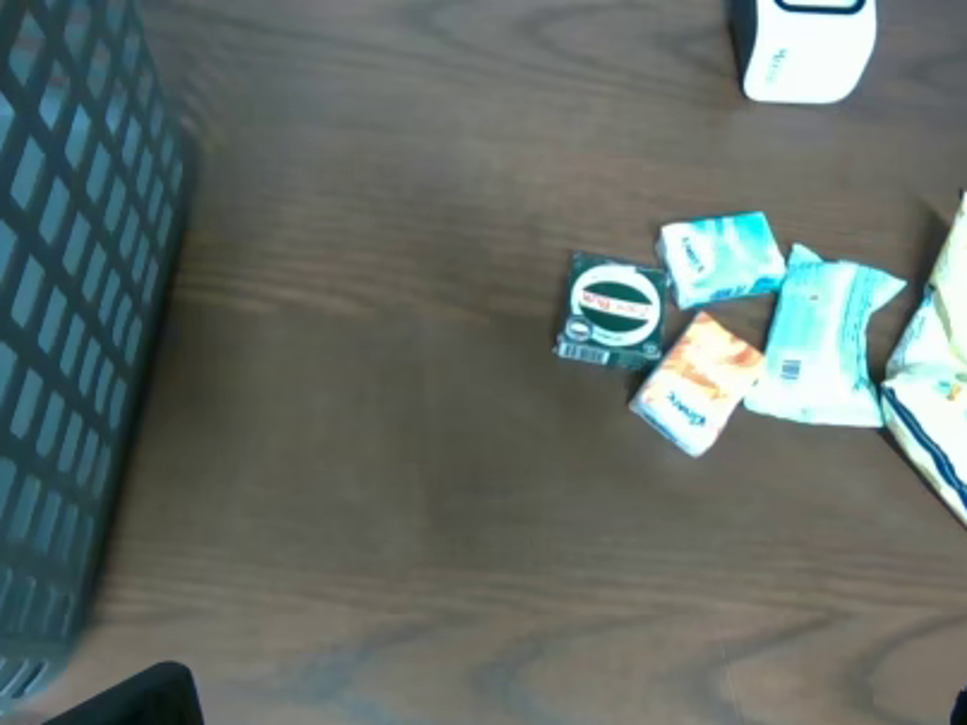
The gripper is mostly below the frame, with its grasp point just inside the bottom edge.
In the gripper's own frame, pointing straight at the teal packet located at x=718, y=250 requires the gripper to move down.
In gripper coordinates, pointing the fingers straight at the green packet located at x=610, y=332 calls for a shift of 2.3cm to the right and 8.2cm down.
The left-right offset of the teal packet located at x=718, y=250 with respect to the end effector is 9.2cm to the right.
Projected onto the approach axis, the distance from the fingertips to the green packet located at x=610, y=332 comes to 38.2cm.
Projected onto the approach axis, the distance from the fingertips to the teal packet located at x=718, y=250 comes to 42.6cm.
